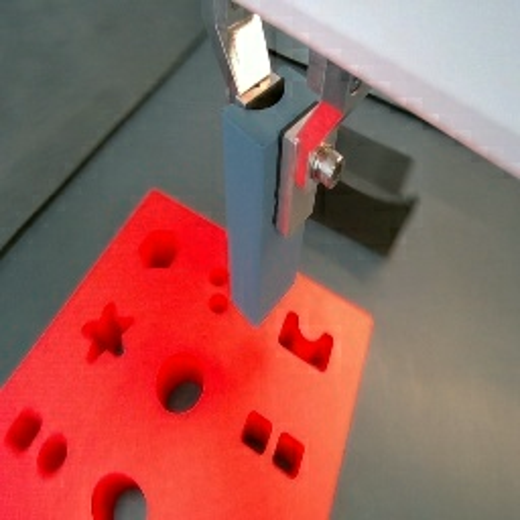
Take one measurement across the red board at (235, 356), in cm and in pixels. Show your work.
Real span: about 25.7 cm
Edges: (27, 356), (364, 356)
Apparent span = 364 - 27 = 337 px
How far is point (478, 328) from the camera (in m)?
0.334
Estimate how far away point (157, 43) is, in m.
0.482
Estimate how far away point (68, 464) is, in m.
0.204
